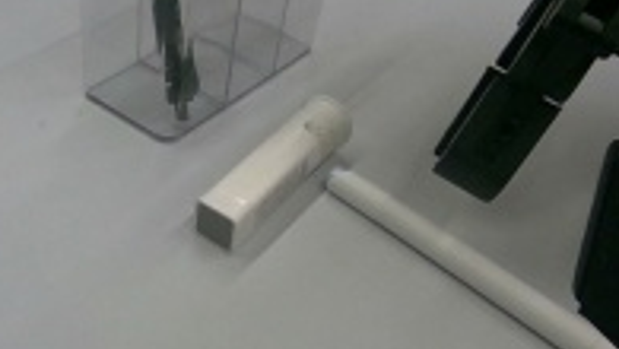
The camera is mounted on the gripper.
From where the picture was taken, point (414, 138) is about 0.353 meters away.
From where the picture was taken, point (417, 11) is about 0.459 meters away.
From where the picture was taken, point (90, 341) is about 0.226 meters away.
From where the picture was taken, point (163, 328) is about 0.236 meters away.
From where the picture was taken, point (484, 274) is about 0.274 meters away.
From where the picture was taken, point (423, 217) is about 0.290 meters away.
